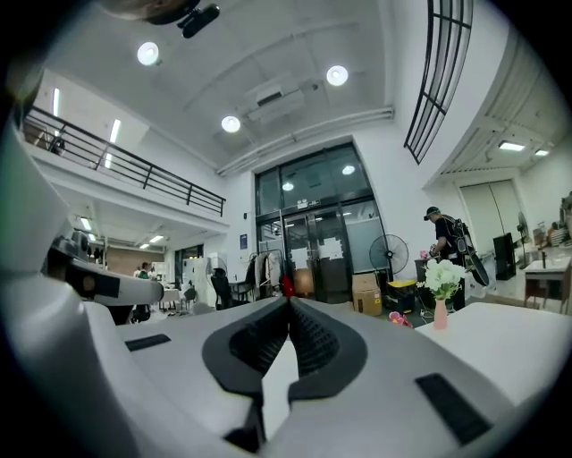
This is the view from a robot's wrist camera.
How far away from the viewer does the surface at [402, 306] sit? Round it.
Roughly 180 cm from the viewpoint.
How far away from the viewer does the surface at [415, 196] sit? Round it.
Roughly 267 cm from the viewpoint.
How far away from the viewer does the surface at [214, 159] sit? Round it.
Roughly 470 cm from the viewpoint.
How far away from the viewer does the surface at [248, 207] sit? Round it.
Roughly 449 cm from the viewpoint.
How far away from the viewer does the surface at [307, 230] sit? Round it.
Roughly 392 cm from the viewpoint.
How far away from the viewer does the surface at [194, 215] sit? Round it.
Roughly 352 cm from the viewpoint.
